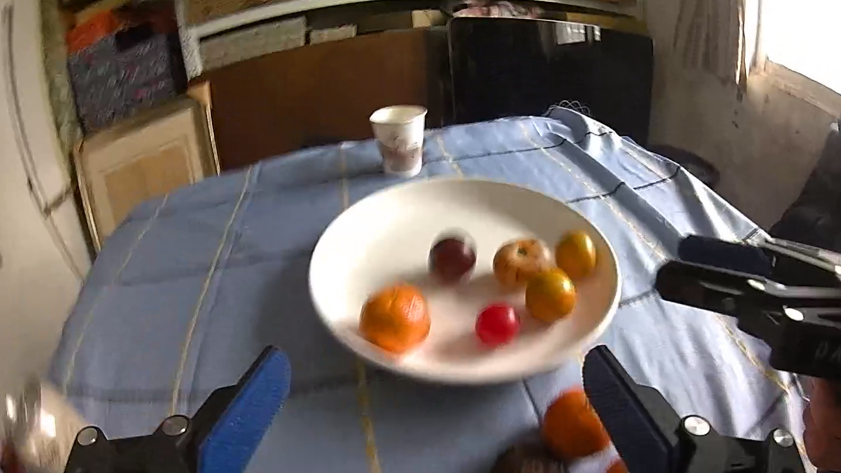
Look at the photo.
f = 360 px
Prompt: An arrow in the image starts at the dark brown fruit located at [527, 470] and ends at the orange located at [393, 320]. Ignoring vertical movement, which way does it point, right or left?
[A] right
[B] left
Response: B

Prompt: If the paper cup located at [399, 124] were used as a stand-in for the size of the small red fruit located at [497, 323], would that underestimate or overestimate the size of the small red fruit located at [497, 323]?
[A] overestimate
[B] underestimate
Response: A

Prompt: After a 90-degree counterclockwise rotation of the image, is the dark brown fruit located at [527, 470] positioned below or above the orange located at [393, 320]?
[A] below
[B] above
Response: B

Prompt: Plotting raw top-origin pixel (x, y) centers on a standard y-up chart, which point sits nearer the chart's bottom, the small red fruit located at [497, 323] or the dark brown fruit located at [527, 470]?
[A] the dark brown fruit
[B] the small red fruit
Response: B

Prompt: If a camera's view just spans the paper cup, would the small red fruit located at [497, 323] at that same distance fit inside it too?
[A] no
[B] yes
Response: B

Prompt: Does the paper cup fall short of being as close to the camera as the dark brown fruit located at [527, 470]?
[A] yes
[B] no
Response: A

